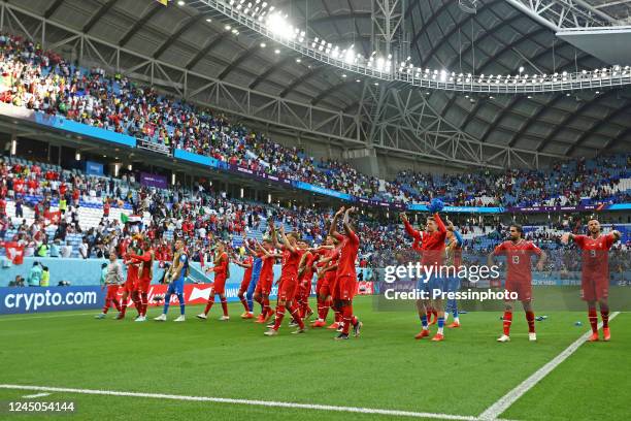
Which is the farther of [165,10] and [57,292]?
[165,10]

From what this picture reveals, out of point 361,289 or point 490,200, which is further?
point 490,200

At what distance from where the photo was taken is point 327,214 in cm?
5656

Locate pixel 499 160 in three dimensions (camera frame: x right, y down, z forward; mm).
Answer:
(23165, -6294, 72875)

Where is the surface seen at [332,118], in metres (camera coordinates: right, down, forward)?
(1.74, -9.42, 59.12)

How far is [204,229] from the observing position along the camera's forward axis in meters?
35.8

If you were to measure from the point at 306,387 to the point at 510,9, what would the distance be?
4949 cm

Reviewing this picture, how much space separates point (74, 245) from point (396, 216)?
45.6 m

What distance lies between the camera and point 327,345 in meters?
11.2

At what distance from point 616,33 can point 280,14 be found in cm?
2431

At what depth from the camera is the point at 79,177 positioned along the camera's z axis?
107 ft

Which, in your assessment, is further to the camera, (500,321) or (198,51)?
(198,51)

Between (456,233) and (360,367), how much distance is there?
18.5 feet

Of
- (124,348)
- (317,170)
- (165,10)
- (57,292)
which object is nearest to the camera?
(124,348)

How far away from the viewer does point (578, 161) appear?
71.3 metres

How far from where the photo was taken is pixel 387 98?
57.8m

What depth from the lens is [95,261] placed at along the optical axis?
77.4ft

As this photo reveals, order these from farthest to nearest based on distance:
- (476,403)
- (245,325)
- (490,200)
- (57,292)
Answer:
(490,200)
(57,292)
(245,325)
(476,403)

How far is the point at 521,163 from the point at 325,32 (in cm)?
3625

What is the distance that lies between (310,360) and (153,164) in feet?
118

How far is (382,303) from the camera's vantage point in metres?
25.0

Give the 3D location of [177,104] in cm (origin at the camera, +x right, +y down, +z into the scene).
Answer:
(-1091, -837, 4588)

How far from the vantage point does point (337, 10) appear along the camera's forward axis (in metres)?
47.5
